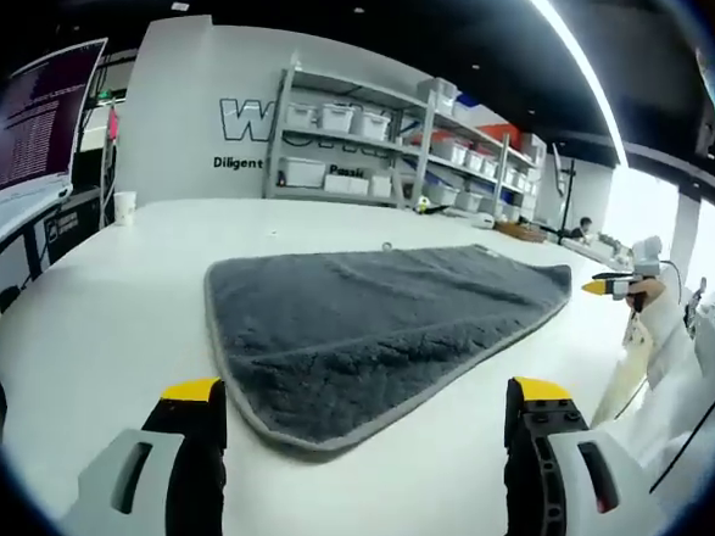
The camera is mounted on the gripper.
the dark grey towel @ [370, 318] z-depth	0.9 ft
the point at [435, 183] depth (from camera)	11.5 ft
the point at [476, 113] camera distance	11.3 ft
d(the point at [420, 403], the dark grey towel @ [370, 318])	0.4 ft
